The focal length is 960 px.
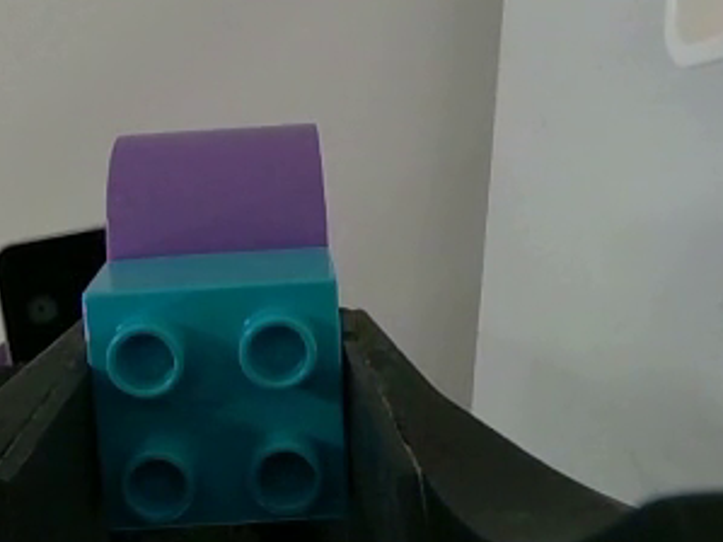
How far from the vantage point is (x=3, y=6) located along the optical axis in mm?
712

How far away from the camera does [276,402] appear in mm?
118

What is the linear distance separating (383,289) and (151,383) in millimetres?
678

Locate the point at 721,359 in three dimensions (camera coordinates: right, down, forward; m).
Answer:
(0.146, 0.035, 0.408)

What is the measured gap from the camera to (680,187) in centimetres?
44.7

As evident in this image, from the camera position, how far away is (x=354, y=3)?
30.08 inches

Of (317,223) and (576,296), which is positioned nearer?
(317,223)

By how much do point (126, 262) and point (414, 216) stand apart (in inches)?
26.27

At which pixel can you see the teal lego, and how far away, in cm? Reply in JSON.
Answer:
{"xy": [216, 402], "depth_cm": 11.7}

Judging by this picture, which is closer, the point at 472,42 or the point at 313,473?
the point at 313,473

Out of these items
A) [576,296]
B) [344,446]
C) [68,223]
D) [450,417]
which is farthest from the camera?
[68,223]

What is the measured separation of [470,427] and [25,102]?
2.290 ft

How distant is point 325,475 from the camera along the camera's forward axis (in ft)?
0.394

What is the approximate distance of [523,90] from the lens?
2.186 feet

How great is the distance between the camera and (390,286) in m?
0.793

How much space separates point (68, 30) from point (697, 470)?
0.549m

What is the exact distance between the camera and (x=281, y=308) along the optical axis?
0.117 metres

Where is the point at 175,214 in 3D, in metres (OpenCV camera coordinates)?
(-0.027, -0.008, 0.135)
